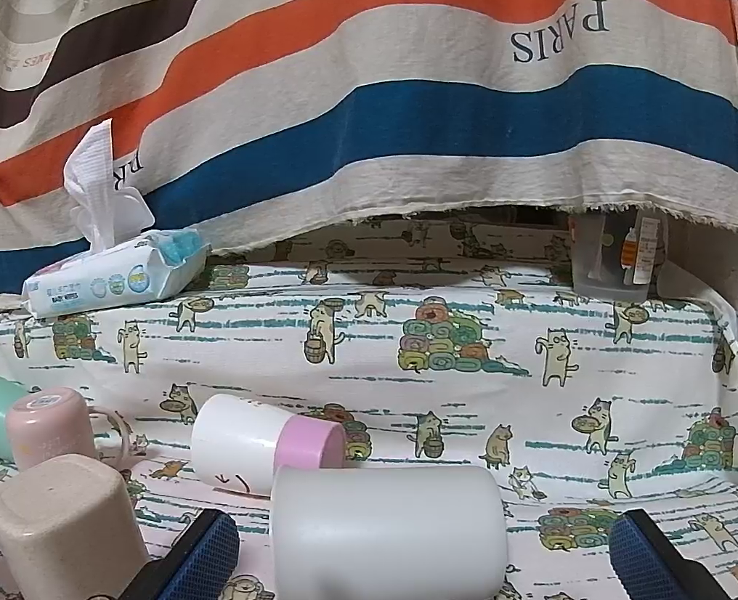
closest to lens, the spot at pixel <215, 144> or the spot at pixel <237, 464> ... the spot at pixel <237, 464>
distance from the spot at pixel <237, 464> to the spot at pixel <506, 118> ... 36.8 centimetres
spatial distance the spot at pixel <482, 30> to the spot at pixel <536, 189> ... 16.1 centimetres
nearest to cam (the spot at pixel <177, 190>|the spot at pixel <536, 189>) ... the spot at pixel <536, 189>
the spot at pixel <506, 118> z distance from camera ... 37.4 centimetres
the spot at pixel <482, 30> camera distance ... 34.6 centimetres
